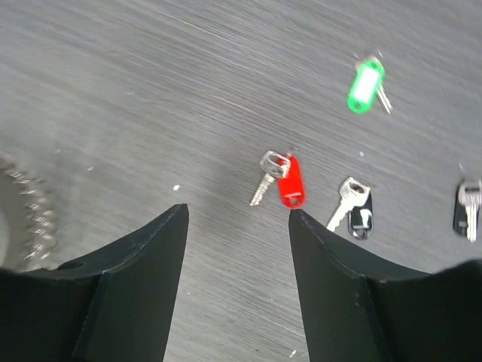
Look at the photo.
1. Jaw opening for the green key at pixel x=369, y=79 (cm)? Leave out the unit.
2.3
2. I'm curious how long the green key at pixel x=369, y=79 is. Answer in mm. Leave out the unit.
52
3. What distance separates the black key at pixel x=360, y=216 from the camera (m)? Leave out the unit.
0.266
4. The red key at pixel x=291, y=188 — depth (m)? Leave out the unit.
0.265
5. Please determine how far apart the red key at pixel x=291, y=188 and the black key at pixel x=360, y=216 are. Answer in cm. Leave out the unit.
6.7
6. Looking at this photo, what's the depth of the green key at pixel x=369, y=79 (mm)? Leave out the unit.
266
